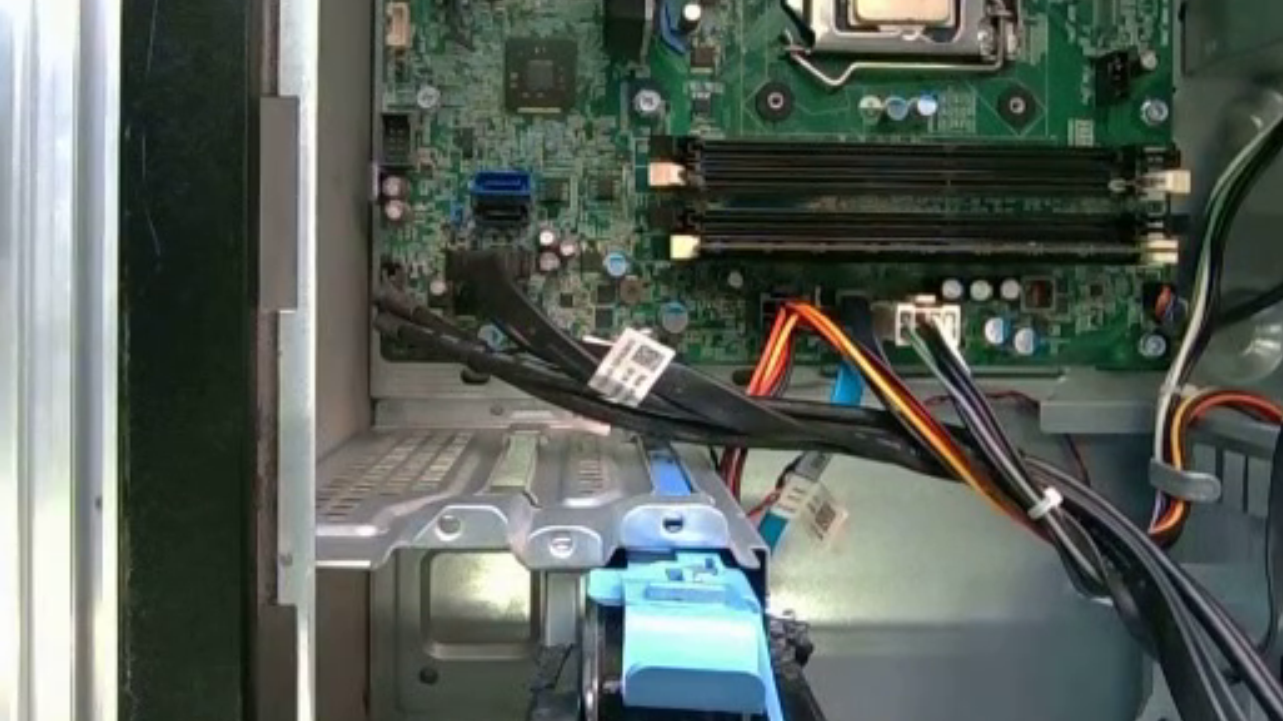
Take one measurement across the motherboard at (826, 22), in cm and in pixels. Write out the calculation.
Physical size ≈ 24.4 cm
Edge pixels: (383, 22), (1176, 22)
Apparent size = 1176 − 383 = 793 px
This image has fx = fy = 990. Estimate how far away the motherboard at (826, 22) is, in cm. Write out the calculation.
Depth = focal length × physical size ÷ apparent size = 990 × 24.4 ÷ 793 = 30.5 cm
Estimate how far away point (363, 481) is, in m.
0.213
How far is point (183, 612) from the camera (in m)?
0.140
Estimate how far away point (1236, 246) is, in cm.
31.4
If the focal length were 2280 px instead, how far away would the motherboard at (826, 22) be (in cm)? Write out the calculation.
Depth = focal length × physical size ÷ apparent size = 2280 × 24.4 ÷ 793 = 70.2 cm
